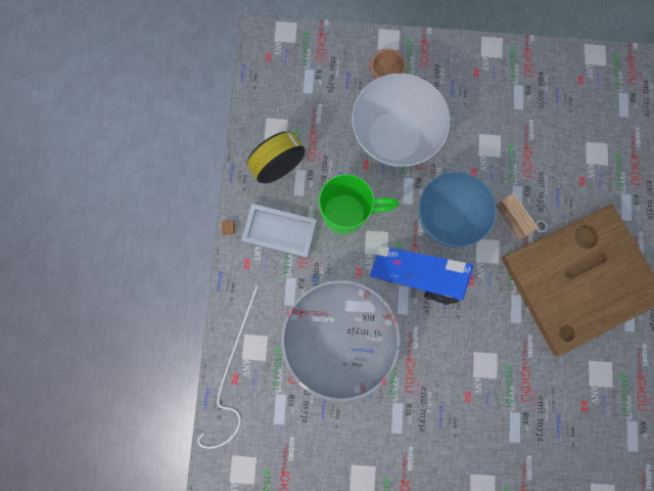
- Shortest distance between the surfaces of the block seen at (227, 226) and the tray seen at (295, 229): 0.015 metres
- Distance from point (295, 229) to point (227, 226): 0.103 metres
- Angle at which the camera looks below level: 81°
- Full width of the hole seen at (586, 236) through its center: 0.035 metres
